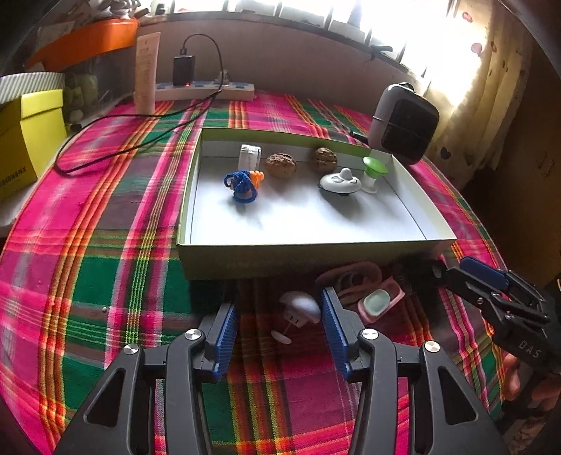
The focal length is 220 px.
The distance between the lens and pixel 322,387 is 10.2 cm.
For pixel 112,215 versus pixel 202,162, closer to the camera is pixel 112,215.
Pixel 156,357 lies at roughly 6.5 cm from the camera.
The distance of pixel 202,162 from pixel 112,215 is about 10.4 cm.
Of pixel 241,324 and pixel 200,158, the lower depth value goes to pixel 241,324.
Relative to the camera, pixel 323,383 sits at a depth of 10.3 cm.
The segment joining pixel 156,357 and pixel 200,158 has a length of 17.9 cm.
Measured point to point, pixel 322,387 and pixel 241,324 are 6.2 cm apart.
